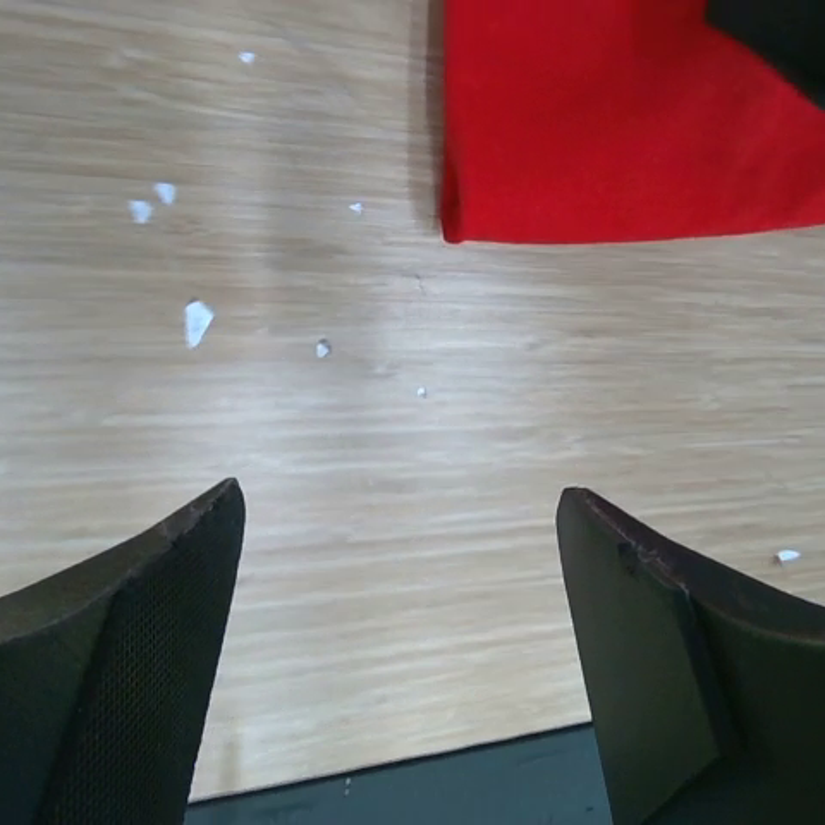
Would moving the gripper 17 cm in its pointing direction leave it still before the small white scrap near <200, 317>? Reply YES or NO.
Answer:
NO
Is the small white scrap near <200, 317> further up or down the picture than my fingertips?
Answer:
up
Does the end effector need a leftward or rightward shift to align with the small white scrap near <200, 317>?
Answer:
left
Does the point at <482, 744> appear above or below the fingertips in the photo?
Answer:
below
